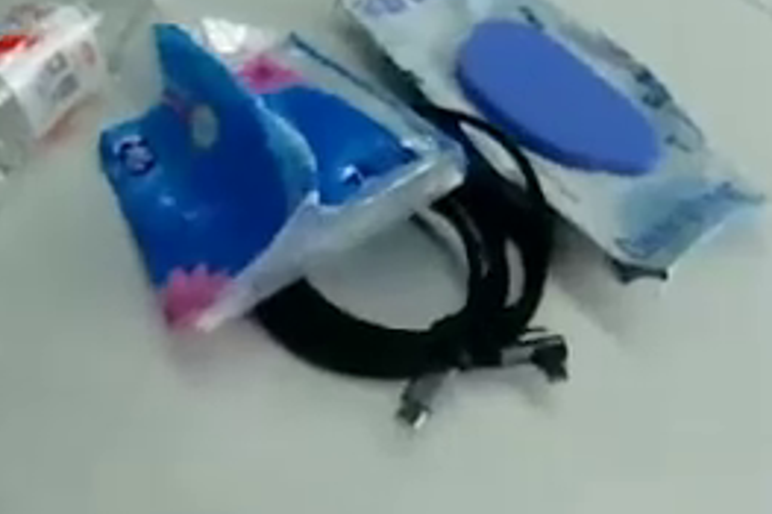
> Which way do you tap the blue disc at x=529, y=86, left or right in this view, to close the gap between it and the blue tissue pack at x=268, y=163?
left
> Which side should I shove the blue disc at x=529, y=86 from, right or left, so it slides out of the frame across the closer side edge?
left
